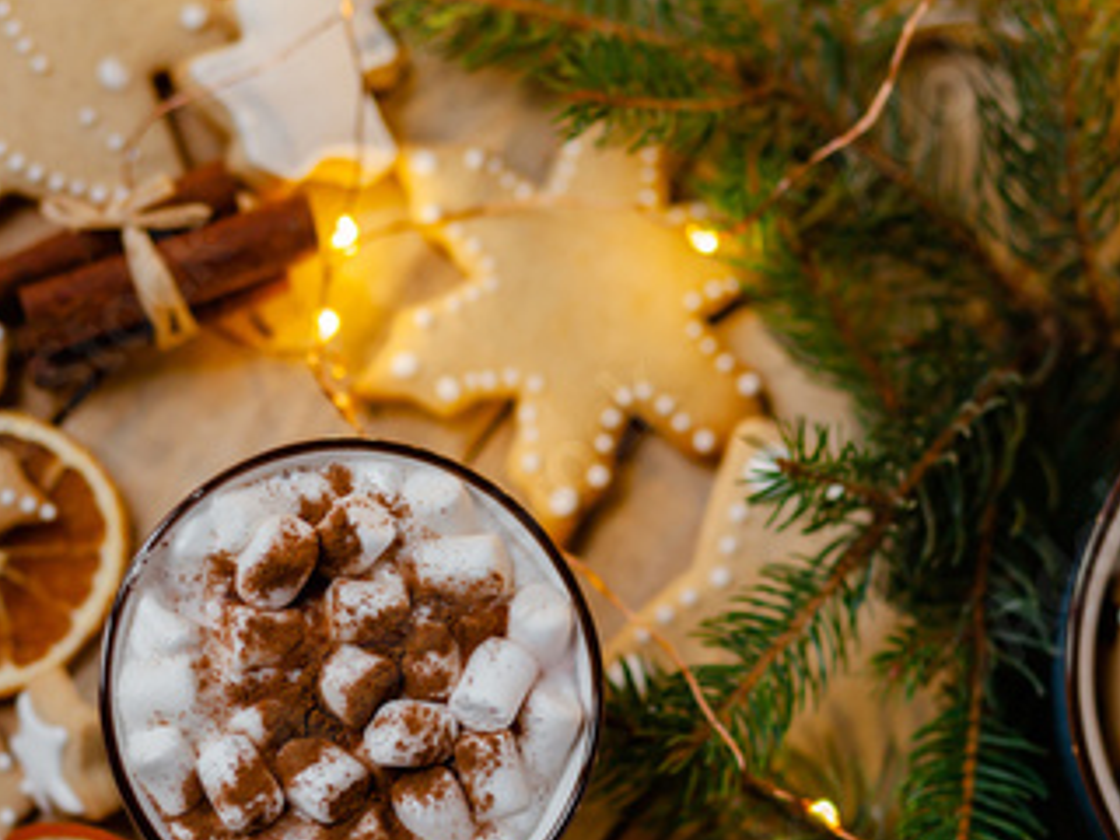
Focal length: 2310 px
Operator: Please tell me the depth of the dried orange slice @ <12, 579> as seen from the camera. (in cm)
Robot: 45.5 centimeters.
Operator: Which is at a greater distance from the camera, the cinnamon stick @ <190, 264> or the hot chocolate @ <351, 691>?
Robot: The cinnamon stick.
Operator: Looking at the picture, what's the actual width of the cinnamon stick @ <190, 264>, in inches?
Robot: 0.5 inches.
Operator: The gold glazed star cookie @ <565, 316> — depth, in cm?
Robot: 46.0 centimeters.
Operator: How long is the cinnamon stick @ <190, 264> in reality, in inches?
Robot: 2.4 inches.
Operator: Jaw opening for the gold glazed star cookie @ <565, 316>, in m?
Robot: 0.081 meters.
